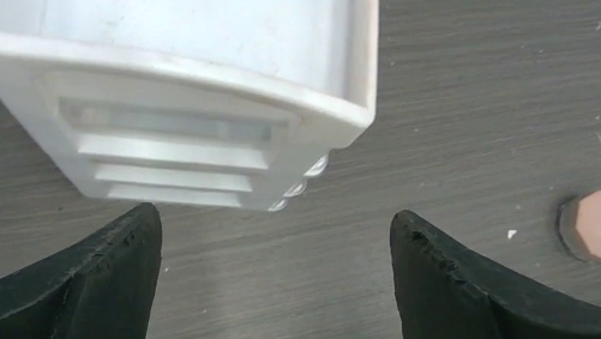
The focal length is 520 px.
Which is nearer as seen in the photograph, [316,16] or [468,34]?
[316,16]

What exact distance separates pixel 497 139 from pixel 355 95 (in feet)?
1.058

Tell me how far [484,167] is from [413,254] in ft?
1.360

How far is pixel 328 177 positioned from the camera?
46.9 centimetres

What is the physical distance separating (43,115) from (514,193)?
1.408 feet

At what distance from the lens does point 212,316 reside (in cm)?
41.7

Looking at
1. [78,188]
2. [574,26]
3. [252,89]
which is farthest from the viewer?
[574,26]

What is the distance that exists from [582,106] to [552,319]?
0.555 meters

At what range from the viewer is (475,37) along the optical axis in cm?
54.4

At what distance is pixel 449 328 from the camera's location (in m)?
0.098

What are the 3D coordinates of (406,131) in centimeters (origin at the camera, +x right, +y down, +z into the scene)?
(10.0, -3.7, 49.9)

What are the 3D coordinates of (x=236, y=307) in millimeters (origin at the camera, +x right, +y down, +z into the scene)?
(-52, 112, 423)

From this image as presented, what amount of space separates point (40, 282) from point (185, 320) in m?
0.343

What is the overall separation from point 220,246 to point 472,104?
0.285 meters

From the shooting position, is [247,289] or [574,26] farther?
[574,26]

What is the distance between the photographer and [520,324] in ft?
0.230

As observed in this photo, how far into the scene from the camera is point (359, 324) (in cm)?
44.3

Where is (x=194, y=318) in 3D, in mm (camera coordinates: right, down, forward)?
(-85, 119, 414)

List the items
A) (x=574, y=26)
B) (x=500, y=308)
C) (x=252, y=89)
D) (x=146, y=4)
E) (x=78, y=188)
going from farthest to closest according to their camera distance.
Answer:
(x=574, y=26)
(x=78, y=188)
(x=146, y=4)
(x=252, y=89)
(x=500, y=308)

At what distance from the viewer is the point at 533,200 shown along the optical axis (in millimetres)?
511

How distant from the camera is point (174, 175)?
0.352 meters

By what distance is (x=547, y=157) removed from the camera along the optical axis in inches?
20.75
